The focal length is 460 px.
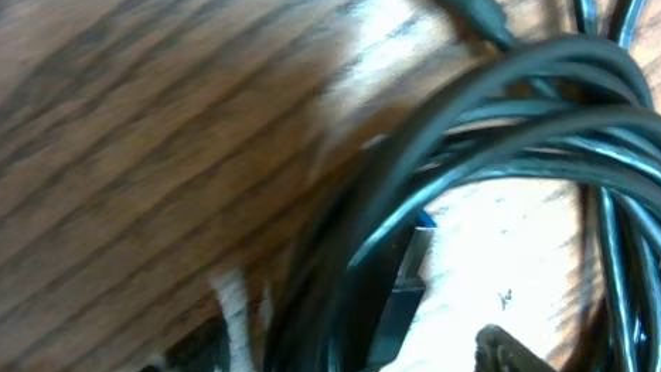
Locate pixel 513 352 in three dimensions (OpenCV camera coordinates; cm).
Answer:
(3.1, 2.8, 7.6)

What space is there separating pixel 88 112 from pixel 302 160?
0.037 metres

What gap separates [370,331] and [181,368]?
0.112 feet

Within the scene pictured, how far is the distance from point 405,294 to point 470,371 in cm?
4.6

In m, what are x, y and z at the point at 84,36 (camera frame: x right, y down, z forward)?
(-0.040, -0.024, 0.076)

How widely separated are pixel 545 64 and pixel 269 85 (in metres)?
0.050

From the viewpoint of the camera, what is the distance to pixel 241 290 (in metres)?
0.096

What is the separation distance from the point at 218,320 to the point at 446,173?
0.052 m

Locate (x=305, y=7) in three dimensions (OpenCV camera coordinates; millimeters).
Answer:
(-4, -32, 81)

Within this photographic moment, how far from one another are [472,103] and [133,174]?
6.1 cm

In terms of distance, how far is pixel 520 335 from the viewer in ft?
0.382

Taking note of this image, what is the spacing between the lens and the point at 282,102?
0.281ft

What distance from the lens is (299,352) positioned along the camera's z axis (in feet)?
0.277

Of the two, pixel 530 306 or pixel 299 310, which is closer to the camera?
pixel 299 310

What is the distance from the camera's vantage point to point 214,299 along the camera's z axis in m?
0.095

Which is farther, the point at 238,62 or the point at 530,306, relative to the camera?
the point at 530,306

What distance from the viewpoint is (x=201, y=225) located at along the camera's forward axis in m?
0.090

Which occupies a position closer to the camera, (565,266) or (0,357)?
(0,357)

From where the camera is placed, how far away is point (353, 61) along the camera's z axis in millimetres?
86

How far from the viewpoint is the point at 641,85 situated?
0.296ft

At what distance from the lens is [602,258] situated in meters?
0.109
